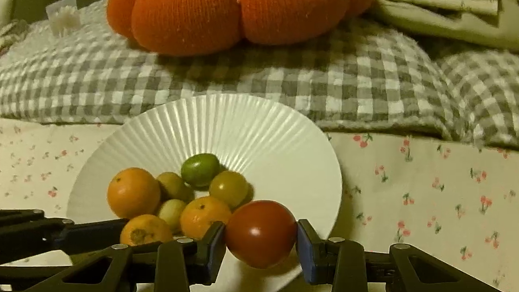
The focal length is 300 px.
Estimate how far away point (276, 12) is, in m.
0.26
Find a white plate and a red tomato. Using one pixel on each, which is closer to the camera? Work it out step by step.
White plate: pixel (301, 159), depth ≈ 22.7 cm
Red tomato: pixel (261, 234), depth ≈ 12.4 cm
Depths: 12.4 < 22.7
Closer to the camera: red tomato
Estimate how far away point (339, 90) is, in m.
0.28
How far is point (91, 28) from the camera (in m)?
0.46
